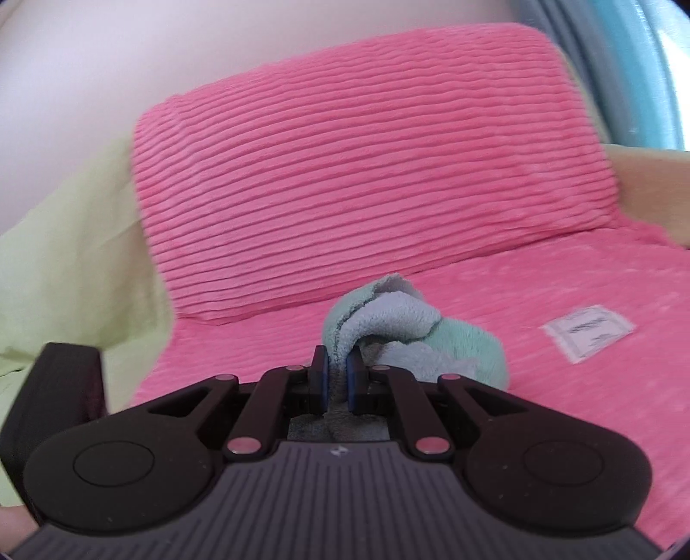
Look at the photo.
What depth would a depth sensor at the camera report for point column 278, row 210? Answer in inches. 17.5 inches
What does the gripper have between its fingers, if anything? A grey and mint-green cloth
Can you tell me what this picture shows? A black gripper holds a bunched-up grey and mint-green cloth in front of a sofa draped with a pink ribbed cover, with a small white label or packet lying on the seat.
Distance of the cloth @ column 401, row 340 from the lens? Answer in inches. 5.8 inches
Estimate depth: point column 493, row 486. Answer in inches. 1.6 inches
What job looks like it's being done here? Picking up or moving a cloth
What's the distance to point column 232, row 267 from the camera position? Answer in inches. 18.5 inches
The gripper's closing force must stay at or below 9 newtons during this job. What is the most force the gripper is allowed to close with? 9 newtons
